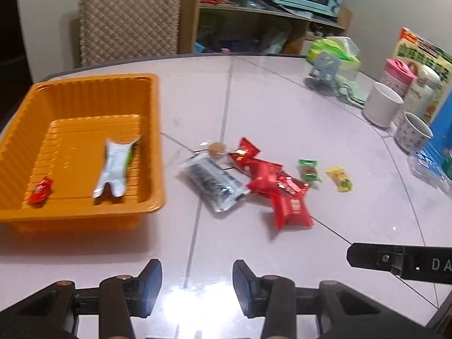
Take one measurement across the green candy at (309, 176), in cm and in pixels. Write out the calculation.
Actual size ≈ 4.1 cm
Edges: (306, 159), (312, 186)
Size in pixels = √((312 - 306)² + (186 - 159)²) = 28 px
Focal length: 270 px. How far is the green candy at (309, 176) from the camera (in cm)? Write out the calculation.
Depth = focal length · actual size / size in pixels = 270 · 4.1 / 28 = 39.5 cm
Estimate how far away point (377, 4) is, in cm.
87.7
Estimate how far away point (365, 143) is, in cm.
48.4
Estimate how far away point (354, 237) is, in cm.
33.6
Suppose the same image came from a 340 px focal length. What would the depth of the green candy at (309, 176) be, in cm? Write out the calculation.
Depth = focal length · actual size / size in pixels = 340 · 4.1 / 28 = 49.8 cm
